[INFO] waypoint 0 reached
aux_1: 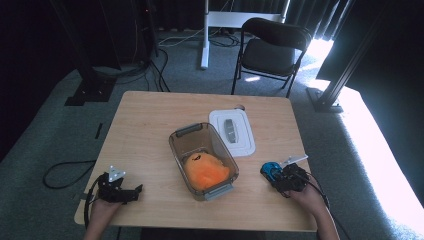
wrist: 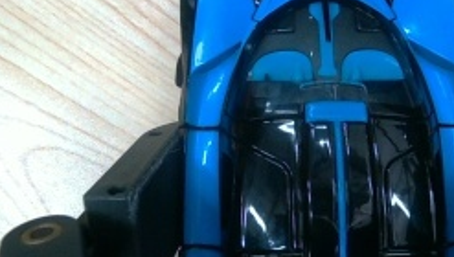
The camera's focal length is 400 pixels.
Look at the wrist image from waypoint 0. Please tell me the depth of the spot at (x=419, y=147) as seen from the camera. About 75 millimeters.
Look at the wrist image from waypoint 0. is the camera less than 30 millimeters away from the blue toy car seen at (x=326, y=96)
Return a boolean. False
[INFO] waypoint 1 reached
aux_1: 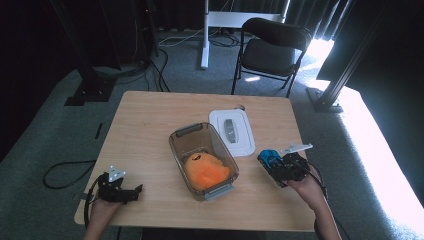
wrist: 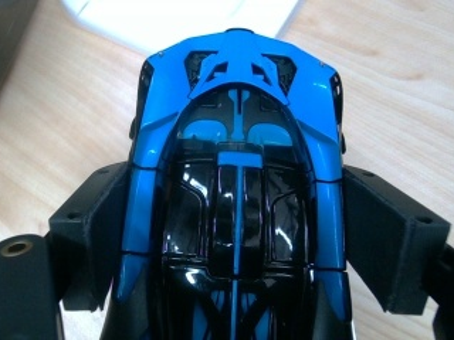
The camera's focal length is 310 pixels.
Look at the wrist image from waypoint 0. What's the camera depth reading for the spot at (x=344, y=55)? About 80 millimeters.
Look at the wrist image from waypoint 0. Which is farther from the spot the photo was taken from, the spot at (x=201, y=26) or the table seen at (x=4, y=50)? The table seen at (x=4, y=50).
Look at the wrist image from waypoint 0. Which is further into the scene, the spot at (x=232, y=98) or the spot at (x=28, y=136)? The spot at (x=28, y=136).
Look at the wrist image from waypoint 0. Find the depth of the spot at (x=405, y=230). About 72 millimeters.
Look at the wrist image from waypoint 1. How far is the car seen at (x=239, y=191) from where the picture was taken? About 80 millimeters.
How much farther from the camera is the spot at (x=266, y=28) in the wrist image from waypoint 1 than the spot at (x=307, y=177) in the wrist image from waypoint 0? 151 millimeters.
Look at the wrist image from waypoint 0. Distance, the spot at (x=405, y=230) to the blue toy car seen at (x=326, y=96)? About 30 millimeters.
